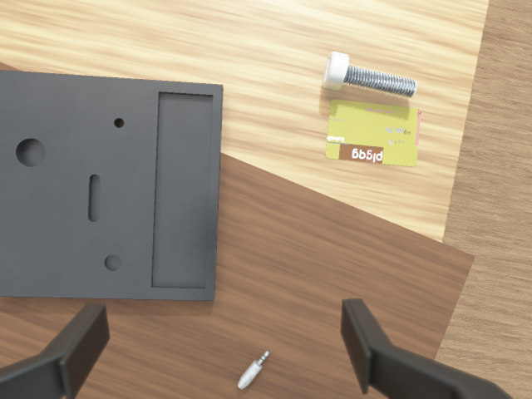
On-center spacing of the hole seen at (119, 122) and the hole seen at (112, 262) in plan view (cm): 11.8
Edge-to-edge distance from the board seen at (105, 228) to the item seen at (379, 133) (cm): 9.5
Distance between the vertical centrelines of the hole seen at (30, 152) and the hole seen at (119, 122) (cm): 7.5
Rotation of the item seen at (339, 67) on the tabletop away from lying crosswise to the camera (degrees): 11
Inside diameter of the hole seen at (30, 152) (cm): 2.4
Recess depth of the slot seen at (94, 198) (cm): 0.6
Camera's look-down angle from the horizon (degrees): 85
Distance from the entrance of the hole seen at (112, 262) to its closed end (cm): 0.4
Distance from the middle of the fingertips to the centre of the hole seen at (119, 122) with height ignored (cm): 13.6
